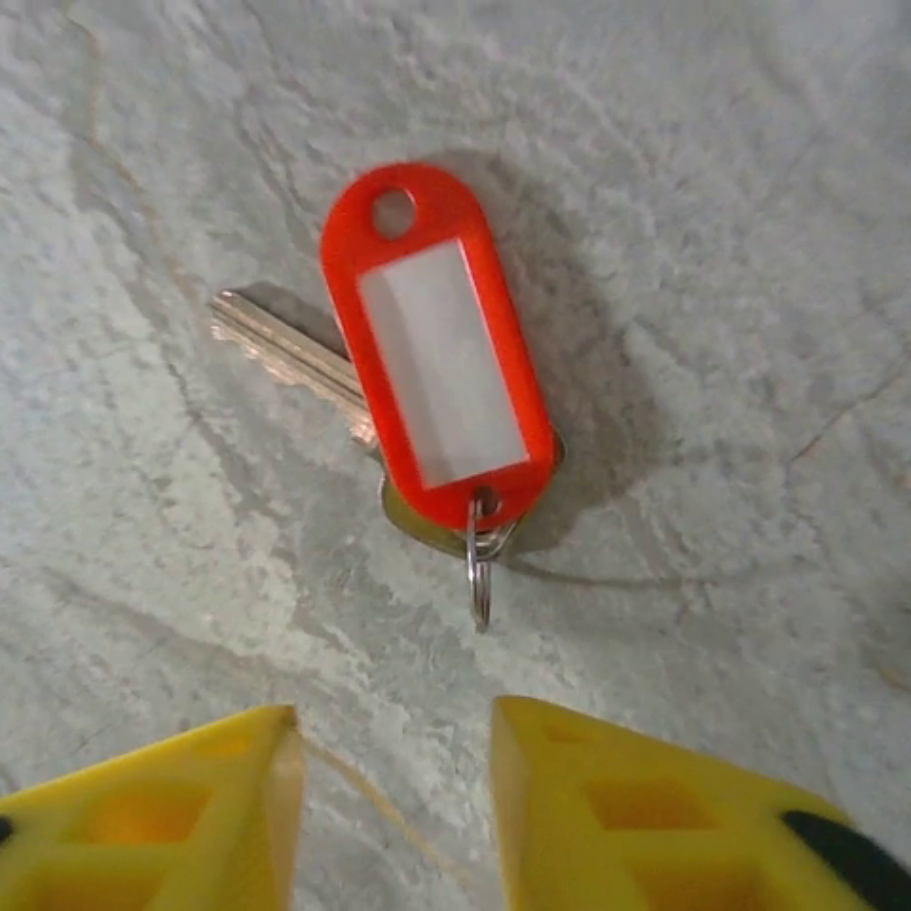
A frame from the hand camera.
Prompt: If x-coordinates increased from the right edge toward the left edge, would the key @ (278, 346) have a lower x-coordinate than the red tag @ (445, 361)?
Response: no

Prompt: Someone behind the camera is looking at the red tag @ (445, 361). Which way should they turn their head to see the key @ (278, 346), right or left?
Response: left

